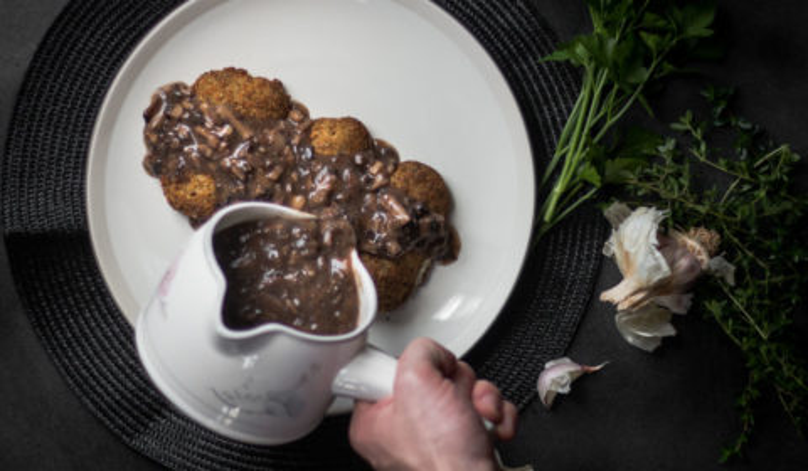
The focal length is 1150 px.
Query: How wide does the hand have to open to take the white ceramic pitcher?
Result: Roughly 11.9 cm
Query: distance the breaded cutlet near x=244, y=93 and the white ceramic pitcher near x=255, y=357
Result: Roughly 19.7 cm
Query: Depth check: which is nearer the camera, the breaded cutlet near x=244, y=93 or the white ceramic pitcher?
Result: The white ceramic pitcher
